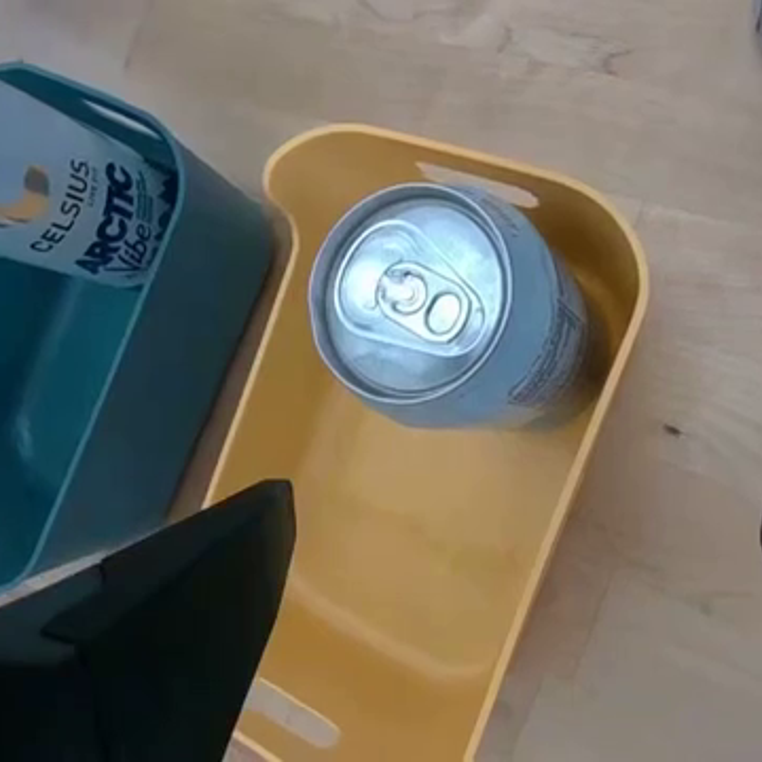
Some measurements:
how far to the orange tray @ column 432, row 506 from the fingertips
Tell me briefly. Distance from the fingertips to the orange tray: 18.7 cm.
how far to the silver soda can @ column 447, row 307 from the fingertips
Reply in plain English. Distance from the fingertips to the silver soda can @ column 447, row 307: 6.9 cm.
